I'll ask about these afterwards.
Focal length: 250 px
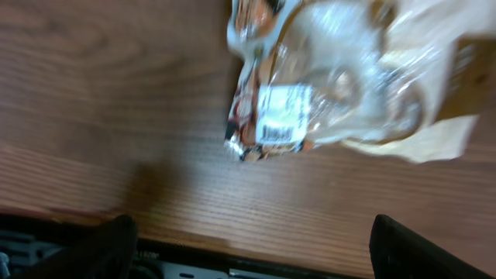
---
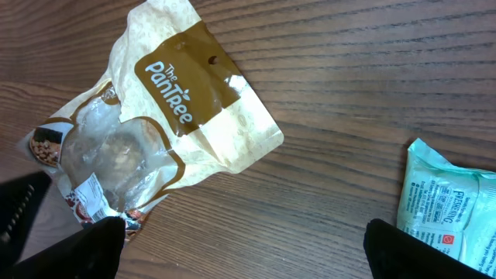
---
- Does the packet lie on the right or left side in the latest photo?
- left
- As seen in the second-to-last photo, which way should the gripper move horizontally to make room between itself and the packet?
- left
